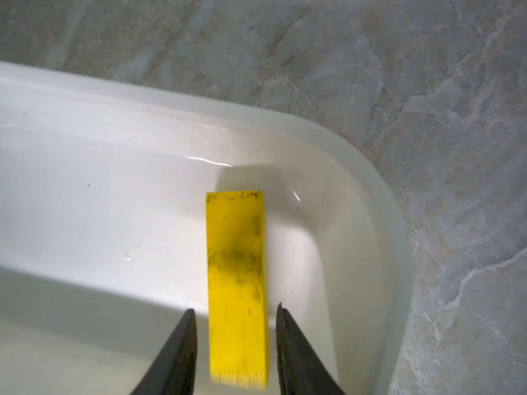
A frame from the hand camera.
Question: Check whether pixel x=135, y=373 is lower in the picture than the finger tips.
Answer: Yes.

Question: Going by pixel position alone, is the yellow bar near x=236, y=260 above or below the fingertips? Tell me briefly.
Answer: In the picture, the yellow bar near x=236, y=260 is above the fingertips.

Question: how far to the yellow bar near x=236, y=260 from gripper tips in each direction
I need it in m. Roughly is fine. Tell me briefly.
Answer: 0.00 meters to the right, 0.01 meters up and 0.02 meters forward from the fingertips.

